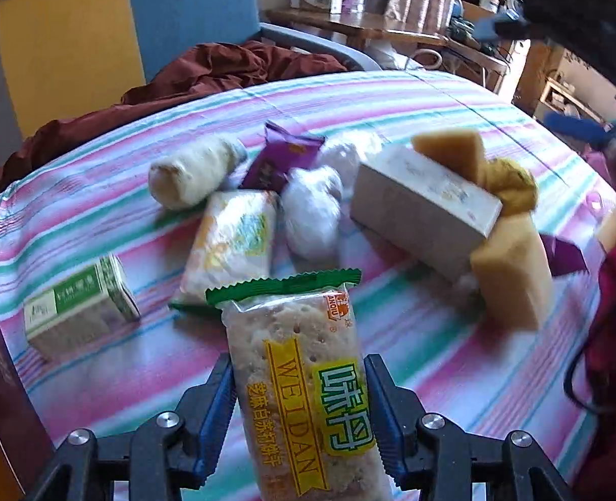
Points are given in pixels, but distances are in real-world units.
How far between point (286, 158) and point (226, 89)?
360mm

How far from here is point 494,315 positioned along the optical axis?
0.177 m

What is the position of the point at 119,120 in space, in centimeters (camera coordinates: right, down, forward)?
(-24.8, -18.0, 33.3)

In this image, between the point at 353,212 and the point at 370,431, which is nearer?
the point at 370,431

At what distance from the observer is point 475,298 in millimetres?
201

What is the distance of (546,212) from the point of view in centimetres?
28.8

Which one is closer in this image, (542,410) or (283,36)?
(542,410)

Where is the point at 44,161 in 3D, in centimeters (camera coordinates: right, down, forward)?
(-33.8, -12.6, 28.2)

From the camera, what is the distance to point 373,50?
37.39 inches

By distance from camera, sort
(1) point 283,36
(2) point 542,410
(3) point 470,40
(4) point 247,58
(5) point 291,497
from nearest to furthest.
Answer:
(5) point 291,497 → (2) point 542,410 → (4) point 247,58 → (1) point 283,36 → (3) point 470,40

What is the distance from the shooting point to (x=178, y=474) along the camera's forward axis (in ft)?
0.181

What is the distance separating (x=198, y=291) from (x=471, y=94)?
0.644 meters

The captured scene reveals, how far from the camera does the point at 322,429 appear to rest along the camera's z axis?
0.090 metres

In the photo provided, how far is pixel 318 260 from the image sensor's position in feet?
0.694

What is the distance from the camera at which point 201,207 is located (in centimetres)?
23.8

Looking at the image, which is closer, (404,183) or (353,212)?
(404,183)

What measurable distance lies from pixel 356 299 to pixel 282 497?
131 millimetres

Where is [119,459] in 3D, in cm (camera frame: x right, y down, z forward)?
(-4.8, 5.2, 5.5)

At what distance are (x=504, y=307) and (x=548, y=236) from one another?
9.3 cm

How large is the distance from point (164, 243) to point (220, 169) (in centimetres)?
6.9

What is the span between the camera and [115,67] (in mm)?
612

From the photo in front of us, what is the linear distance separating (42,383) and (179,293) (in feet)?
0.382

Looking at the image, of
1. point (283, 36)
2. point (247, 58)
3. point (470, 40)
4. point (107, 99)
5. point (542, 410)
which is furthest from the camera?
point (470, 40)
